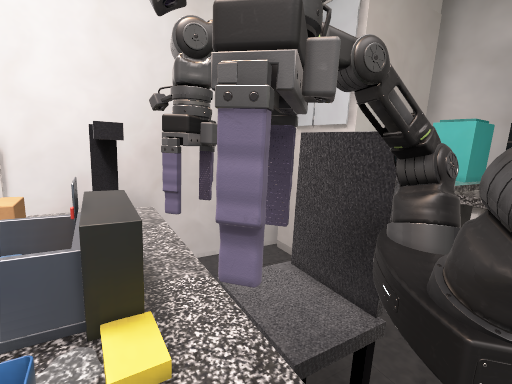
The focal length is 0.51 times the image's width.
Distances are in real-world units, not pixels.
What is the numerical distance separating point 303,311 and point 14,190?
2.040 m

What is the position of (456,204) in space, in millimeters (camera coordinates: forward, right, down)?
(589, 439, 27)

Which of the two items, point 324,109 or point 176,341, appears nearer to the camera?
point 176,341

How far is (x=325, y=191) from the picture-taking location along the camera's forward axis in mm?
1167

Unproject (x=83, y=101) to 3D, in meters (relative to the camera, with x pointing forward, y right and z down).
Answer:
(1.931, -1.237, -0.649)

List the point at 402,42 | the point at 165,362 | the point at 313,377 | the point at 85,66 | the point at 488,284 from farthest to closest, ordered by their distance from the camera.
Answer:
the point at 402,42
the point at 85,66
the point at 313,377
the point at 165,362
the point at 488,284

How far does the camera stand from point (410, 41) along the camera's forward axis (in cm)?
218.6

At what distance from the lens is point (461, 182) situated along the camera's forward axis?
1.696 meters

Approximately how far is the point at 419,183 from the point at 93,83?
2.171 metres

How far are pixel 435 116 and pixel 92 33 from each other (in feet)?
10.155

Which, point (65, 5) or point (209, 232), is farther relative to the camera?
point (209, 232)

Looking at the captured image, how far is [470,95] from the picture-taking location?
2.462m

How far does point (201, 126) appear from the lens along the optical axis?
44.5 cm

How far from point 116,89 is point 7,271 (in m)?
1.971

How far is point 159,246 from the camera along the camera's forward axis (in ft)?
2.804

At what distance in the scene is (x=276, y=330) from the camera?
0.893 meters

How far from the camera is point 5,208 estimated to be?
29.57 inches

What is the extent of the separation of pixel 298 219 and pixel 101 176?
3.923 ft

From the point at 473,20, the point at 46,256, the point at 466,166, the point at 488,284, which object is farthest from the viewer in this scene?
the point at 473,20

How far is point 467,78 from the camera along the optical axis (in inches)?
97.46

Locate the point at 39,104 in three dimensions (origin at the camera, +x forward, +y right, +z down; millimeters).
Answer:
(1810, -1456, -588)

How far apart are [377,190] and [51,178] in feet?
6.947

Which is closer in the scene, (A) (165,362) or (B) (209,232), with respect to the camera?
(A) (165,362)
